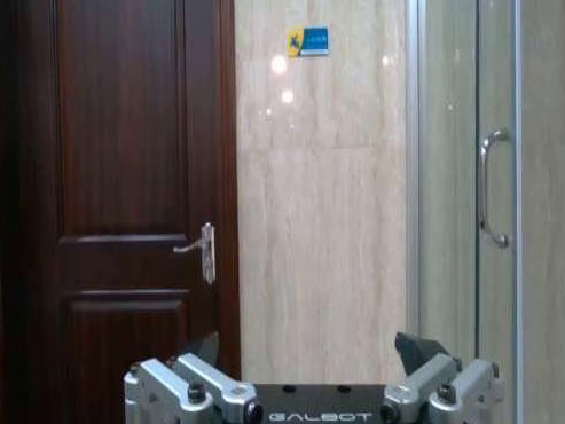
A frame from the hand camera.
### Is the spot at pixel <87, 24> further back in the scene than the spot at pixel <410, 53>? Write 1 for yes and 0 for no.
1

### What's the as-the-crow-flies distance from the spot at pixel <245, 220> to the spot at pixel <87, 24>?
0.724 m.

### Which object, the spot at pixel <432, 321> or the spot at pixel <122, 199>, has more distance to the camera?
The spot at pixel <122, 199>.

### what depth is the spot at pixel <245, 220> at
1.113 m.

